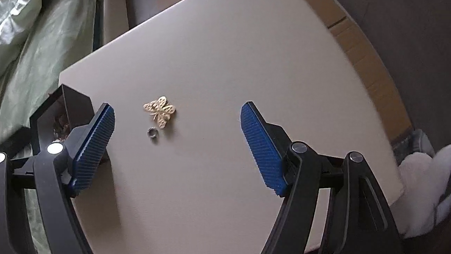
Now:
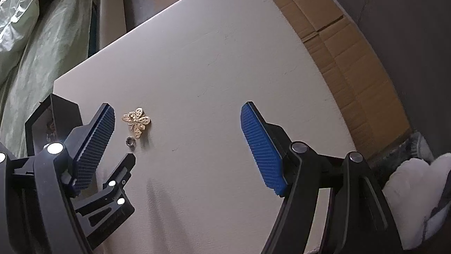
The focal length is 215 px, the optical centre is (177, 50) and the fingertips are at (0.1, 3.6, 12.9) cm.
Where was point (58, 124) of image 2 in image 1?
[70, 116]
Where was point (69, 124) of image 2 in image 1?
[81, 117]
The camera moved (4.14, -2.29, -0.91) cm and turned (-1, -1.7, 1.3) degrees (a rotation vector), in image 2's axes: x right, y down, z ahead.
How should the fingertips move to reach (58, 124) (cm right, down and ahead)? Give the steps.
In image 1: (70, 116)
Lens distortion: too large to triangulate
Depth ≈ 26.6 cm
Right of the camera ≈ -17.4 cm
Down from the camera ≈ 10.8 cm
From the fingertips = (right, down, depth) - fingertips = (-17.4, 10.8, 26.6) - (0.1, 3.6, 12.9) = (-17.5, 7.2, 13.7) cm
Between the fingers? no
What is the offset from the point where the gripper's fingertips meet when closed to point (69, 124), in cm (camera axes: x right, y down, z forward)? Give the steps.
In image 1: (81, 117)
Lens distortion: too large to triangulate
Depth ≈ 28.8 cm
Right of the camera ≈ -16.6 cm
Down from the camera ≈ 11.4 cm
From the fingertips = (right, down, depth) - fingertips = (-16.6, 11.4, 28.8) - (0.1, 3.6, 12.9) = (-16.7, 7.8, 15.9) cm
Between the fingers? no
